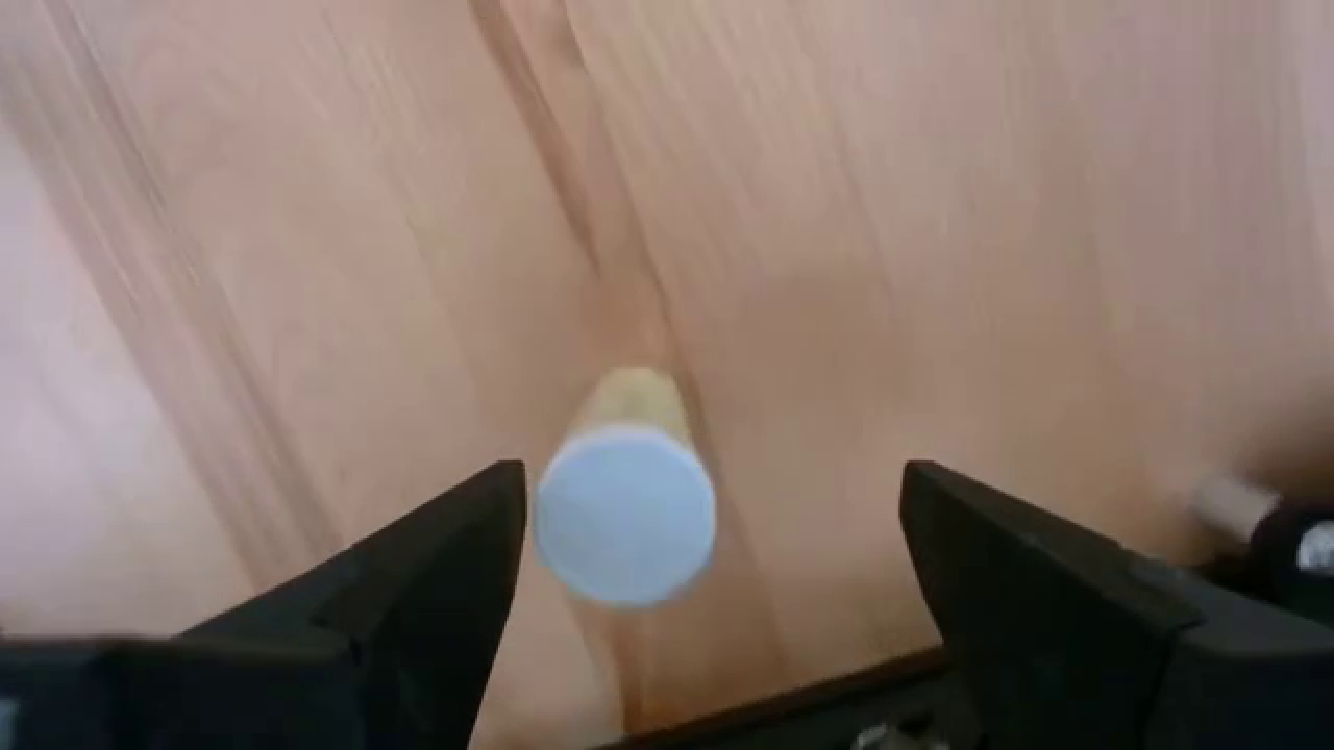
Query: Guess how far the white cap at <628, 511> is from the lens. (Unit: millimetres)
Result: 95 millimetres
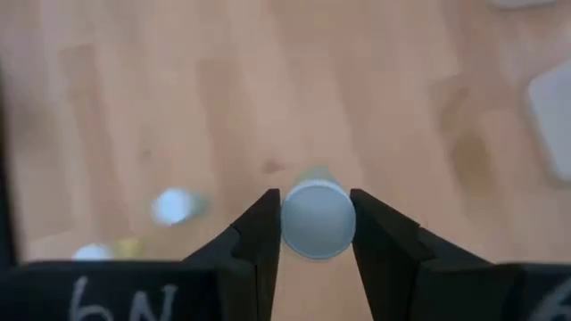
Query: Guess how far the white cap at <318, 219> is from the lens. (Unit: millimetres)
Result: 94 millimetres
